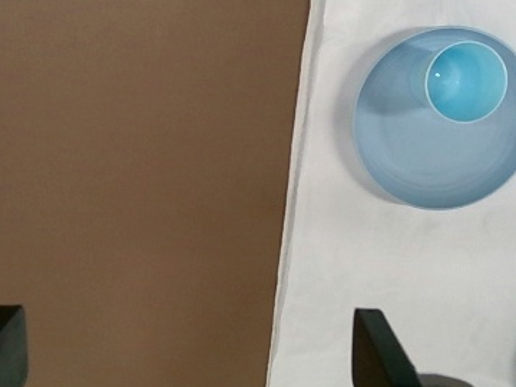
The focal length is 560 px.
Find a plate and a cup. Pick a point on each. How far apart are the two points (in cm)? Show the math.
Plate: at (422, 164), depth: about 61.3 cm
Cup: at (467, 82), depth: about 56.9 cm
Offset in the image plane: about 9.2 cm
Depth offset = 61.3 - 56.9 = 4.4 cm
Total distance = sqrt(offset in the image plane^2 + depth offset^2) = sqrt(9.2^2 + 4.4^2) = 10.2 cm
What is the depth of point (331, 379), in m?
0.669
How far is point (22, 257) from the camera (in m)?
0.643
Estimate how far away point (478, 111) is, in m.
0.540
